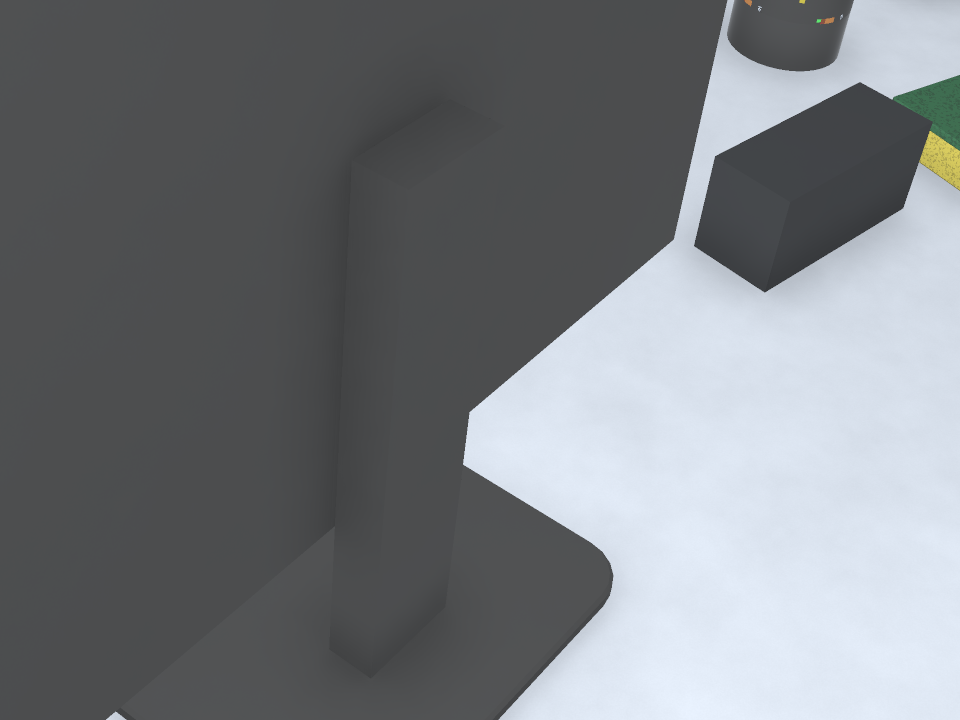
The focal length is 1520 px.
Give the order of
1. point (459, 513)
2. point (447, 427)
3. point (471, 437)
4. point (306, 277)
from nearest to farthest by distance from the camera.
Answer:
point (306, 277) → point (447, 427) → point (459, 513) → point (471, 437)

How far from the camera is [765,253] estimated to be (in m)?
0.930

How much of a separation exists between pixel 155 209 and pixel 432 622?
0.324 metres

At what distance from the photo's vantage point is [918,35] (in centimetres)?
121.5

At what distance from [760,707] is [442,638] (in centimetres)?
15.2

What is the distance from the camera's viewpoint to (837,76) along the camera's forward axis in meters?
1.153

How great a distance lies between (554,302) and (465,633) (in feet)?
0.532

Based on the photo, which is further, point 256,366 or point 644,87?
point 644,87

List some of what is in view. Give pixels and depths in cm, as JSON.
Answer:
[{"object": "block", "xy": [810, 184], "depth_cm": 91.4}]

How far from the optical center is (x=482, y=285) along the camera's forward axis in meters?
0.589

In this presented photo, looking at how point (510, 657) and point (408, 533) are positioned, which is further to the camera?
point (510, 657)

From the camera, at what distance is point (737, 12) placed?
1158mm

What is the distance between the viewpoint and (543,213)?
66.9 centimetres

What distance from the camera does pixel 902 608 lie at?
761mm

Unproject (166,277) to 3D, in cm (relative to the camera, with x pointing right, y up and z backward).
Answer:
(-9.6, 2.5, -46.6)

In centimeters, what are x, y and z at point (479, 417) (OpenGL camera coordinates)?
(0.0, -3.2, -83.5)

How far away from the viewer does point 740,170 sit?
0.918 metres

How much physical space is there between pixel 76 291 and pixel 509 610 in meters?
0.346
